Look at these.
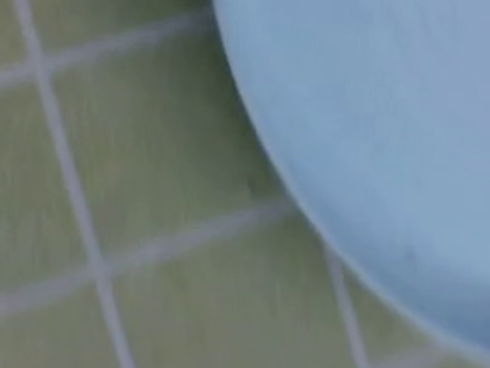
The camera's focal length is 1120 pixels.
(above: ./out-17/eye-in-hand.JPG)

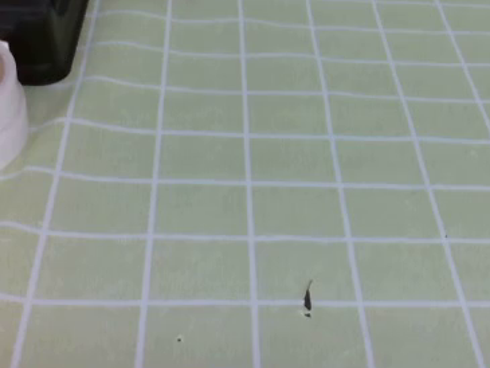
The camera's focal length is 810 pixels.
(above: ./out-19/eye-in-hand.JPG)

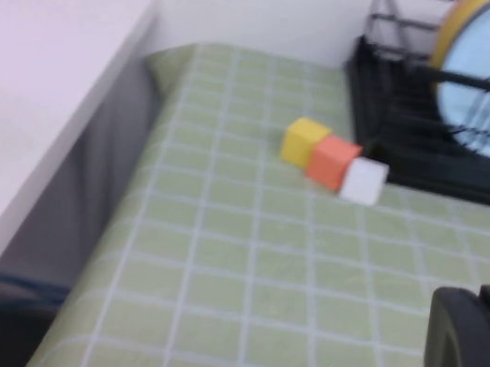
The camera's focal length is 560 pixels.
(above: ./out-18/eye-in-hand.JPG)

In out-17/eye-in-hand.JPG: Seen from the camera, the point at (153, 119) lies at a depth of 226 millimeters.
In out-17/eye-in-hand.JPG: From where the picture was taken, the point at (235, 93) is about 233 millimeters away.
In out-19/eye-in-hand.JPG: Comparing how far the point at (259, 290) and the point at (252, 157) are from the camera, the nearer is the point at (259, 290).
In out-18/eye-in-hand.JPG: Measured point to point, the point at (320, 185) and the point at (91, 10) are 367 millimeters apart.
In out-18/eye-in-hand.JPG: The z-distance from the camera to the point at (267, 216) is 503 millimeters.
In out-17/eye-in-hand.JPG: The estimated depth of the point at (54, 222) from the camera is 220 millimeters.
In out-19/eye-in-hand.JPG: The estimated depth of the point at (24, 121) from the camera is 451 millimeters.
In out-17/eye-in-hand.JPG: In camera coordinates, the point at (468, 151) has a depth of 248 millimeters.
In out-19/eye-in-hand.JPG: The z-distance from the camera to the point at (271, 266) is 401 millimeters.
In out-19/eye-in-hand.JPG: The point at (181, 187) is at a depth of 437 millimeters.
